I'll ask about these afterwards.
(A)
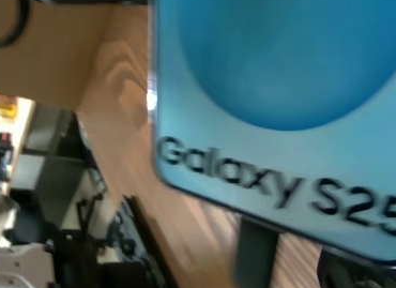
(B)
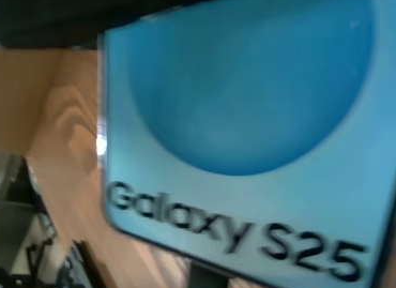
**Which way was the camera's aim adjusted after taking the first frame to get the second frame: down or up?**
up

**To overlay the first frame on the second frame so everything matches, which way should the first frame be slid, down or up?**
down

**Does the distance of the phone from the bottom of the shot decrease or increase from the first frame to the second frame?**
decrease

